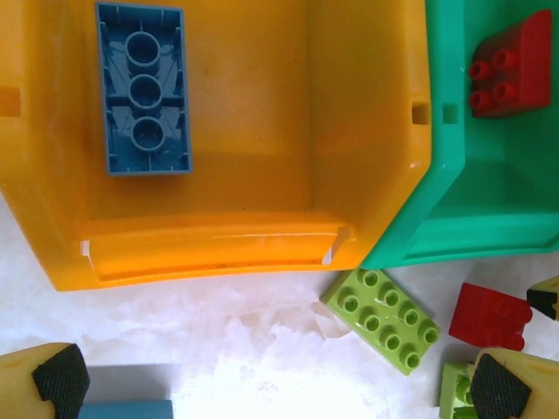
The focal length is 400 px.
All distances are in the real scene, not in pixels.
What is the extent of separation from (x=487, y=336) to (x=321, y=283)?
0.306 feet

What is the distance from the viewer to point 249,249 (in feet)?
0.49

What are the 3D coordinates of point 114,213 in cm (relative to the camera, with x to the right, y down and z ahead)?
(-7.1, 0.2, 16.8)

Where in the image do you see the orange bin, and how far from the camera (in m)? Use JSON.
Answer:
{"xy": [261, 107], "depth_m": 0.187}

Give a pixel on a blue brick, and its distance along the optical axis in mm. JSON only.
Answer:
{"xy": [144, 88], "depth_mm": 154}

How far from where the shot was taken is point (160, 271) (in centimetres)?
14.3

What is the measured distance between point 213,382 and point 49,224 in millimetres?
114

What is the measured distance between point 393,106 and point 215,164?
3.34 inches

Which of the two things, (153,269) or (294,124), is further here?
(294,124)

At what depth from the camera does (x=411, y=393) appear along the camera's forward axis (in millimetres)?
218

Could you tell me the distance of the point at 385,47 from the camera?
13.2 cm

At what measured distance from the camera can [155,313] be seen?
0.580ft

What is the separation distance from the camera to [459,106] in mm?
127

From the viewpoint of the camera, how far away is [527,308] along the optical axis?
0.697ft

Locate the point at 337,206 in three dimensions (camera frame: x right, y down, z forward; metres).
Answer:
(0.025, -0.001, 0.171)

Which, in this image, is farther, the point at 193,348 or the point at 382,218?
the point at 193,348

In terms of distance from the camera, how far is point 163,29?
0.16m

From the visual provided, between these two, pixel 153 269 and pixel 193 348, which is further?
pixel 193 348

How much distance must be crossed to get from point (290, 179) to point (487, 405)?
12.6cm
